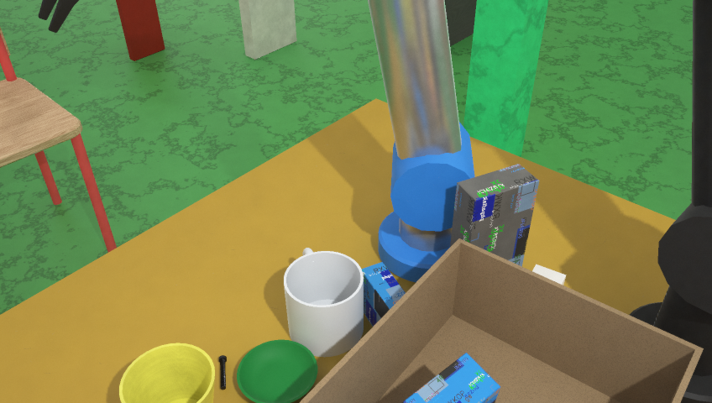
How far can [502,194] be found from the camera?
0.699 meters

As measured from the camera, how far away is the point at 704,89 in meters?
0.537

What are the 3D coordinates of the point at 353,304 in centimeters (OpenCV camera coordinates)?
(-0.3, 11.4, 70.8)

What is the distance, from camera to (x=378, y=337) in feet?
2.047

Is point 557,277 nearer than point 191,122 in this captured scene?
Yes

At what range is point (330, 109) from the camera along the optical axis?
2.661m

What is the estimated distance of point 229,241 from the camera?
0.903m

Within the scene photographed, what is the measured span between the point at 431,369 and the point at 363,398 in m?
0.103

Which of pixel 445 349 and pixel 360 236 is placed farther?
pixel 360 236

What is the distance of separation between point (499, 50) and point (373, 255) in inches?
53.22

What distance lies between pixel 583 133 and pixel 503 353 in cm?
194.7

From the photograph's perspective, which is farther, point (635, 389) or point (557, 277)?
point (557, 277)

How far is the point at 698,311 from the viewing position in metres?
0.630

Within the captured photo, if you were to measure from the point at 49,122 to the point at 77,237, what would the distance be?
1.549 ft

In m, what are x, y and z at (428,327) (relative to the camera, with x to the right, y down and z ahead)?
(0.083, 0.144, 0.733)

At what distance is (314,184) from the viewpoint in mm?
1009

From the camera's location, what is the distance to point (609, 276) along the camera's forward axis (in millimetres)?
839
